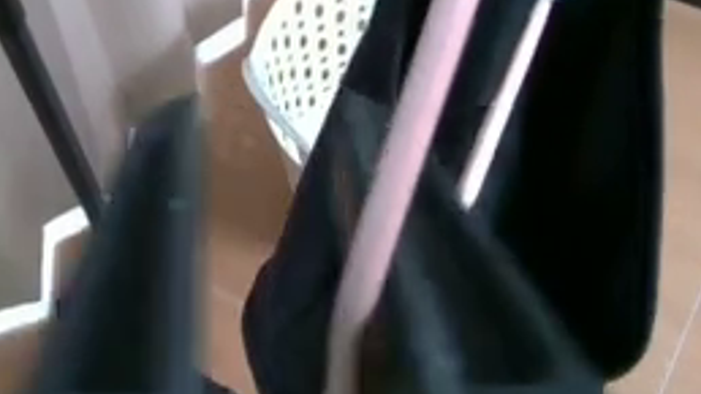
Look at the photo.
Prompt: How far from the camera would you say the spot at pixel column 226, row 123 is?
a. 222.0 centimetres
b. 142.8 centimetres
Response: b

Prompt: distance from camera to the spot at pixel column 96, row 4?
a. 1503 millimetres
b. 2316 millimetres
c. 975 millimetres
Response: c

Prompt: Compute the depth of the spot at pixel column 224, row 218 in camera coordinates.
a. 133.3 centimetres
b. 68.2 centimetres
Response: a

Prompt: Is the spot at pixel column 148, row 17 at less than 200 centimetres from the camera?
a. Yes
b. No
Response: a

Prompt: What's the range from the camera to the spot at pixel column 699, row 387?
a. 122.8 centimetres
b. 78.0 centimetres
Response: a

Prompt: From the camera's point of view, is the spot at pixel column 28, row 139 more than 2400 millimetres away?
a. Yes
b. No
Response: b

